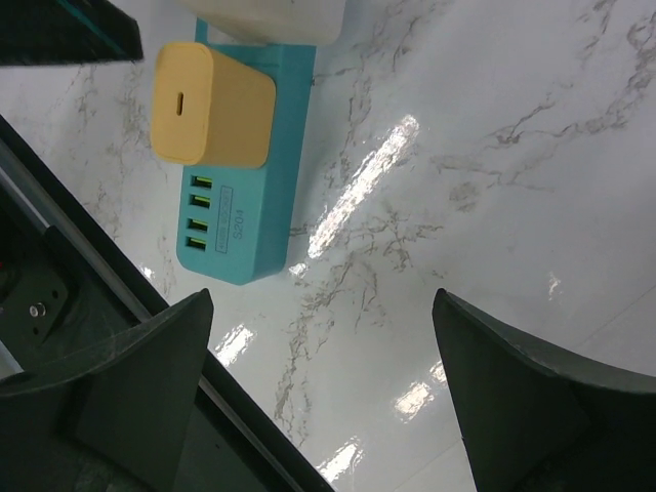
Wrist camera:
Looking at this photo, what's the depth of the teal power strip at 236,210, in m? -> 0.192 metres
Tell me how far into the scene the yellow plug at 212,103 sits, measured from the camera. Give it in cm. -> 14.1 centimetres
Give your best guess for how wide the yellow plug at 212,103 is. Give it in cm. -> 4.8 centimetres
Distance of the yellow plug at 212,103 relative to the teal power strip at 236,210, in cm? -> 6.1 centimetres
